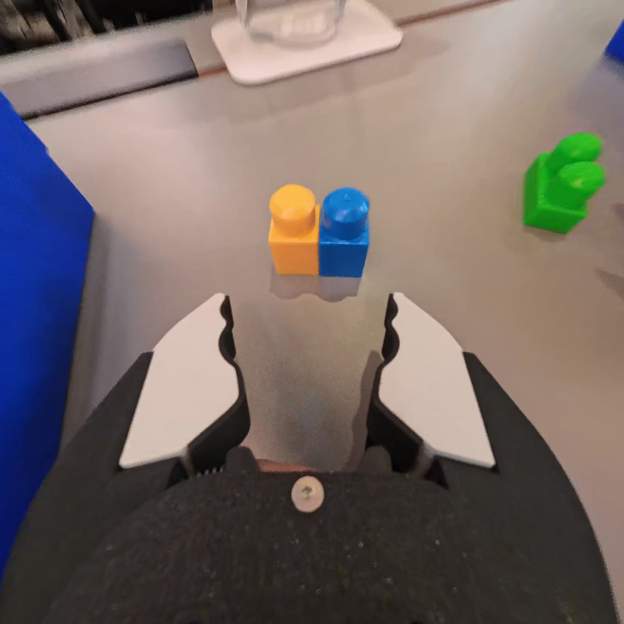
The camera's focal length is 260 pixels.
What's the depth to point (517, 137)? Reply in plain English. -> From the viewpoint of this photo, point (517, 137) is 25.1 cm away.
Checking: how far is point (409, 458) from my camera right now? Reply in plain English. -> The range from the camera to point (409, 458) is 6.6 cm.
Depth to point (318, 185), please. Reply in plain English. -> From the viewpoint of this photo, point (318, 185) is 23.6 cm away.
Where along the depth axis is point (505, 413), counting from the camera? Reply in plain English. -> Seen from the camera, point (505, 413) lies at a depth of 6.8 cm.
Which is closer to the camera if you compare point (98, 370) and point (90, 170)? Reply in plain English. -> Comparing how far point (98, 370) and point (90, 170) are from the camera, the nearer is point (98, 370).
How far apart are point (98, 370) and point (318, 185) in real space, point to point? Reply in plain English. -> The Euclidean distance from point (98, 370) to point (318, 185) measures 22.1 cm.
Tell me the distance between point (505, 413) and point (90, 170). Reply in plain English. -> Going straight from point (505, 413) to point (90, 170) covers 36.9 cm.
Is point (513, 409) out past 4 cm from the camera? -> yes
